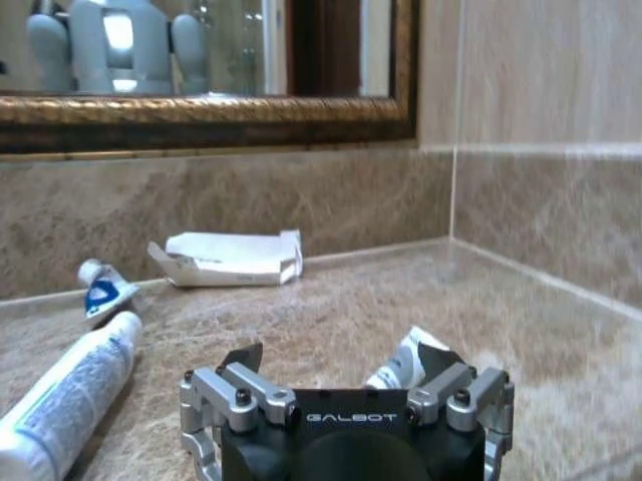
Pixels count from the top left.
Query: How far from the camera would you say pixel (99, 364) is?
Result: 0.214 m, roughly.
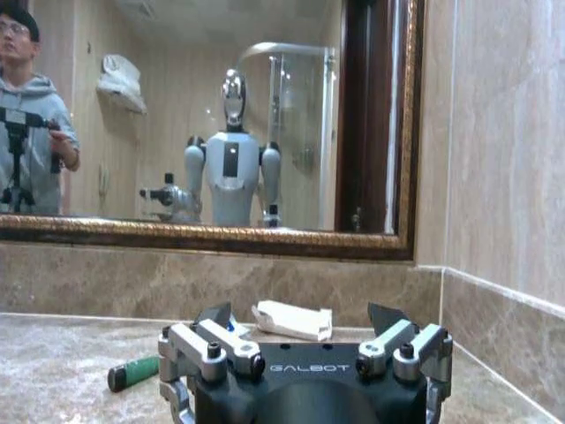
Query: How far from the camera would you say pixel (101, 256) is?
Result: 0.685 m, roughly.
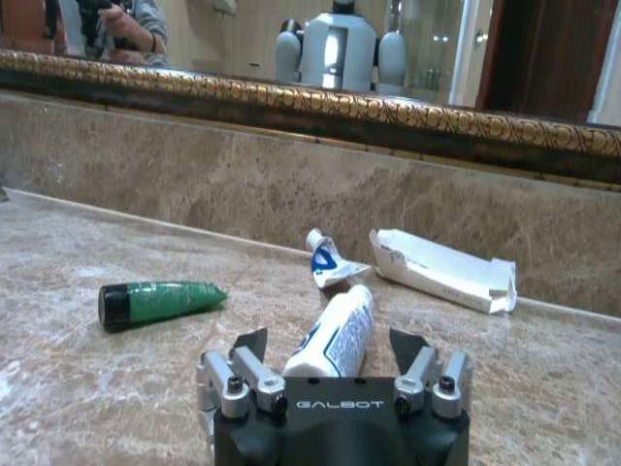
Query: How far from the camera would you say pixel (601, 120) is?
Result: 0.721 m, roughly.
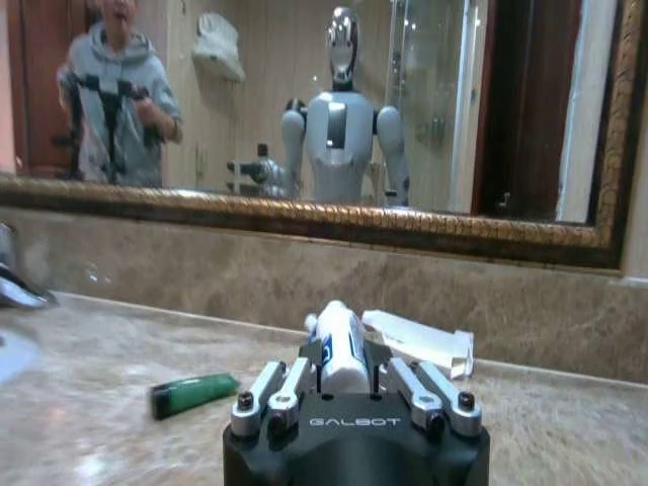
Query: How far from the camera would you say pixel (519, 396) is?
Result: 0.457 m, roughly.
